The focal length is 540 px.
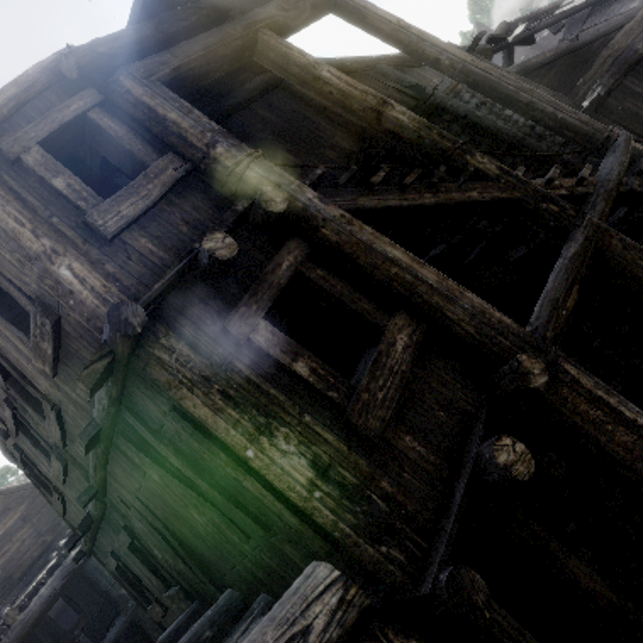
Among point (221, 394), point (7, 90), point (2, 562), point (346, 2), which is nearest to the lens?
point (221, 394)

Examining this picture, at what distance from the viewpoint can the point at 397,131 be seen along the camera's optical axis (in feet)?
22.4

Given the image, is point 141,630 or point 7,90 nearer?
point 7,90

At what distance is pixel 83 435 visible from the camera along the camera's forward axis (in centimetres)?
540

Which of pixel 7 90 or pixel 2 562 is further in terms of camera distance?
pixel 2 562

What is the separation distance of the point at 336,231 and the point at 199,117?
196 centimetres

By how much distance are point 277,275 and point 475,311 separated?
187cm

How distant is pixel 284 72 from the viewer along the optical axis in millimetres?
6956

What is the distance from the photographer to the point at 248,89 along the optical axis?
944 cm

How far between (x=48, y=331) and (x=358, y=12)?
22.4 feet

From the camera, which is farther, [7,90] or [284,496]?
[7,90]

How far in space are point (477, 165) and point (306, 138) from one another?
3.72 metres

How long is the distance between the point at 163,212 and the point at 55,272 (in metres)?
1.23

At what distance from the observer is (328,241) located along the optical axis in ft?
17.6

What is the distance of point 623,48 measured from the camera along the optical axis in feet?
46.9

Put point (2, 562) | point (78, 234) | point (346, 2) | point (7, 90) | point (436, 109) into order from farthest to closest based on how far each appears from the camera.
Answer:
point (2, 562) → point (436, 109) → point (346, 2) → point (7, 90) → point (78, 234)

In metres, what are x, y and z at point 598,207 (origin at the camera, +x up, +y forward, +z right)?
(1.41, 6.95, 3.27)

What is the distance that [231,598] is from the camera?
5.22 meters

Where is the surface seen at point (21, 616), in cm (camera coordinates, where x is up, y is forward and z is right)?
(-846, 1592, -875)

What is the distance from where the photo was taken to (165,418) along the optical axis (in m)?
4.66

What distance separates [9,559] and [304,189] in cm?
1909

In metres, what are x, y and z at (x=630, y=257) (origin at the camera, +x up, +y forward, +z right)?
(0.78, 6.66, 3.43)

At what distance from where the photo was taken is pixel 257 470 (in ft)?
13.9
